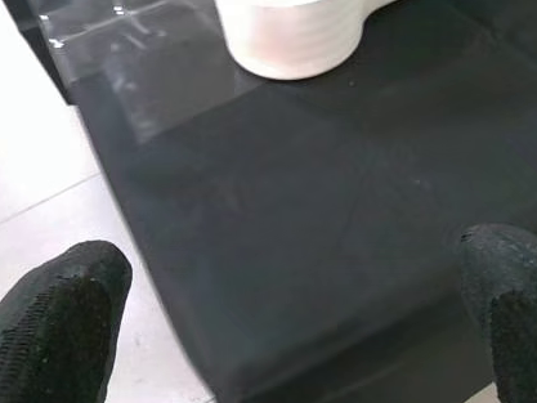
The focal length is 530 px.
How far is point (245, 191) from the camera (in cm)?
20.4
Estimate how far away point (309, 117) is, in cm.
22.0
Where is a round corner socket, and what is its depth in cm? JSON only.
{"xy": [294, 36], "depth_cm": 21.3}
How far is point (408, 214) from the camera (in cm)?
19.2
